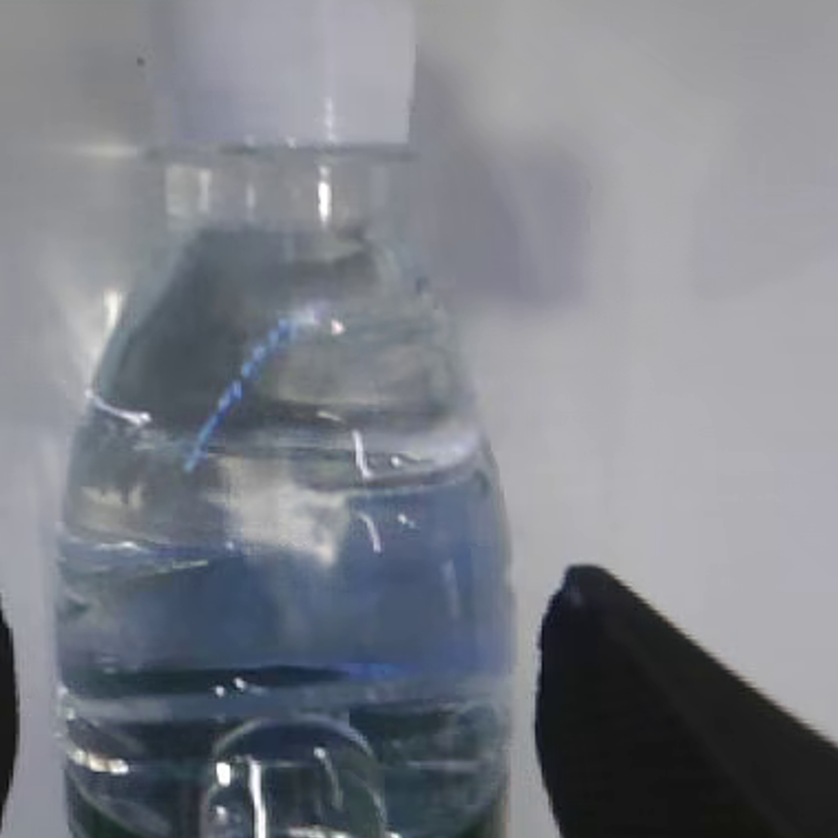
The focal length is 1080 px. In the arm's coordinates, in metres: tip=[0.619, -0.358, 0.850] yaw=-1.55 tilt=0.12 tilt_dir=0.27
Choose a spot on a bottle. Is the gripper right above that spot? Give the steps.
Bottle: at (306, 790)
Going straight down, the gripper lands at: (276, 473)
Error right in the image ≈ 0.004 m
Error up in the image ≈ -0.023 m
Image right, in the arm's axes = (cos(yaw), sin(yaw)) = (cos(-1.55), sin(-1.55)) = (0.021, -1.000)
Image up, in the arm's axes = (-sin(yaw), cos(yaw)) = (1.000, 0.021)
Move = error right × image right + error up × image up = 0.004 × (0.021, -1.000) + (-0.023) × (1.000, 0.021) = (-0.023, -0.004) m
New position = tip + move = (0.619, -0.358) + (-0.023, -0.004) = (0.596, -0.362) m
Length of the move = √((-0.023)² + (-0.004)²) = 0.023 m
Lined up (within 0.02 m)? 0.023 ≥ 0.02, so no
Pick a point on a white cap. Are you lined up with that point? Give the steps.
White cap: at (262, 63)
Going straight down, the gripper lands at: (276, 473)
Error right in the image ≈ -0.002 m
Error up in the image ≈ 0.056 m
Image right, in the arm's axes = (cos(yaw), sin(yaw)) = (cos(-1.55), sin(-1.55)) = (0.021, -1.000)
Image up, in the arm's axes = (-sin(yaw), cos(yaw)) = (1.000, 0.021)
Move = error right × image right + error up × image up = -0.002 × (0.021, -1.000) + 0.056 × (1.000, 0.021) = (0.056, 0.003) m
New position = tip + move = (0.619, -0.358) + (0.056, 0.003) = (0.675, -0.355) m
Length of the move = √(0.056² + 0.003²) = 0.056 m
Lined up (within 0.02 m)? 0.056 ≥ 0.02, so no
